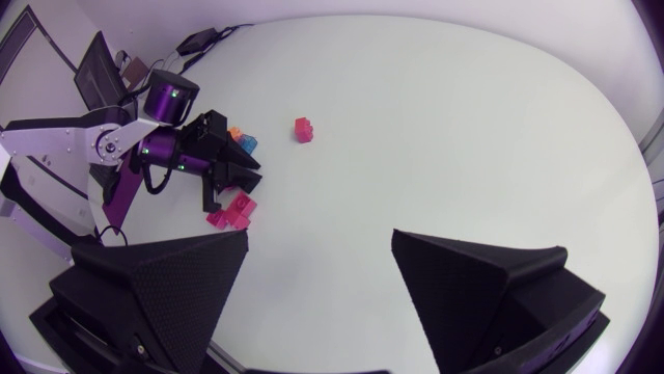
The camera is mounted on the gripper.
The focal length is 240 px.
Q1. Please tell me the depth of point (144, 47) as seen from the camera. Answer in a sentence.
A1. It's 123.3 cm away.

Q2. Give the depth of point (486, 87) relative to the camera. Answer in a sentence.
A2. It's roughly 35.8 cm from the lens.

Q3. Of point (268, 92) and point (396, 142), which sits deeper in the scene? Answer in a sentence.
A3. Point (268, 92) is the more distant one.

